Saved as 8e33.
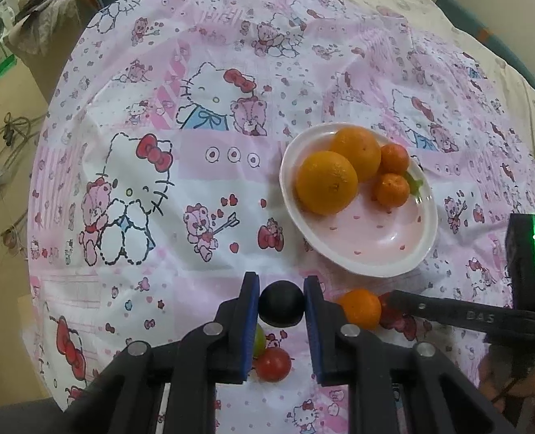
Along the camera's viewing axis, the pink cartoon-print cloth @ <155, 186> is 21.7 cm out.
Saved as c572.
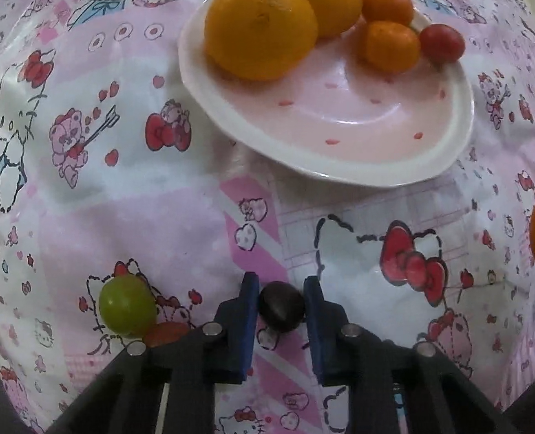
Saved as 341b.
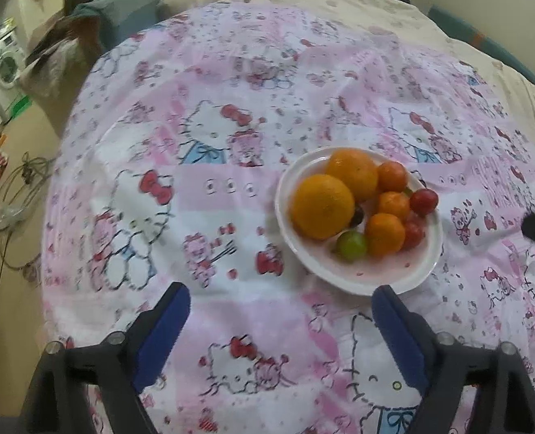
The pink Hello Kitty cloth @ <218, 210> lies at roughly 25.2 cm from the camera.
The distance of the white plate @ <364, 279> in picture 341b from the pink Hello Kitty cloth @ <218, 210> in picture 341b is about 16.3 cm.
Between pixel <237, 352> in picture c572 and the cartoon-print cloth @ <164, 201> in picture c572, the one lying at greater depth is the cartoon-print cloth @ <164, 201> in picture c572.
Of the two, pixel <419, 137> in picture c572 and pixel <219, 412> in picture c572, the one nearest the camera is pixel <219, 412> in picture c572.
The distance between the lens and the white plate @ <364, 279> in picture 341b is 22.9 cm.
